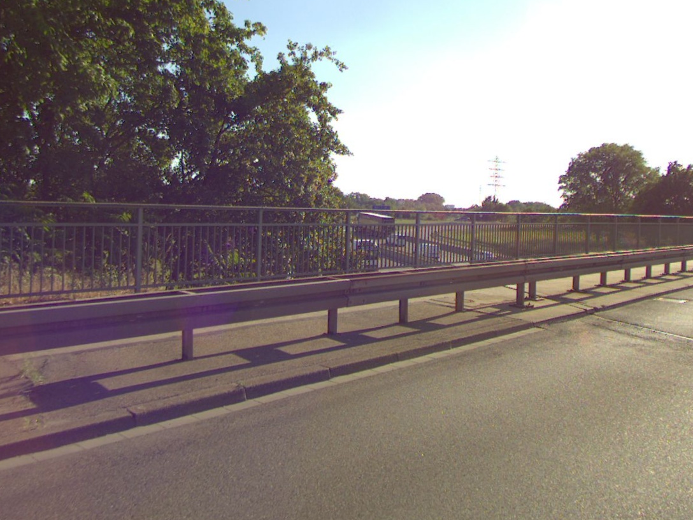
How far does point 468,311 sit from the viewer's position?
28.9 feet

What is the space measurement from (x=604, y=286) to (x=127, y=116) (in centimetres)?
1015

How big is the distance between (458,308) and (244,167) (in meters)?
8.23

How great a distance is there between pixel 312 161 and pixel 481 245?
4679 millimetres

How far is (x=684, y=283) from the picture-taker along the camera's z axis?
13768 mm

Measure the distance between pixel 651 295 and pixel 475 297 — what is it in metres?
4.01

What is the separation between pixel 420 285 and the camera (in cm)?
786

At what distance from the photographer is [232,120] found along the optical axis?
47.9 ft

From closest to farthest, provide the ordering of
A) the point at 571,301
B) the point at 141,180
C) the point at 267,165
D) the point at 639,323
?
the point at 639,323, the point at 571,301, the point at 141,180, the point at 267,165

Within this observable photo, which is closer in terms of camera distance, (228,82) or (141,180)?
(141,180)

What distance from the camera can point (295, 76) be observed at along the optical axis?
13.4 meters

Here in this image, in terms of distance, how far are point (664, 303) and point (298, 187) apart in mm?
7614

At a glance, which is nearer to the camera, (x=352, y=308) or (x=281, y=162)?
(x=352, y=308)

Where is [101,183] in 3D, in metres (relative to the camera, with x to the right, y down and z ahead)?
(-5.09, -1.51, 12.58)

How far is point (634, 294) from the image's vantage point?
11.7 metres

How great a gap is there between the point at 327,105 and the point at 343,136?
104 cm

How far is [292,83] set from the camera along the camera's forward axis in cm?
1435

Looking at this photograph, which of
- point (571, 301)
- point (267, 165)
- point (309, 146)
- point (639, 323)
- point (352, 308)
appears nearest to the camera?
point (352, 308)

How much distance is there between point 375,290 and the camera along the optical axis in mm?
7256

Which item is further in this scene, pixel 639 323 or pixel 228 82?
pixel 228 82

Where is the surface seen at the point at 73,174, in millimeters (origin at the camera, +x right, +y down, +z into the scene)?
(-5562, -1655, 12264)

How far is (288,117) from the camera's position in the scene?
15711mm

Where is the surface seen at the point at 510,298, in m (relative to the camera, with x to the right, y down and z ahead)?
(2.51, 0.55, 10.31)
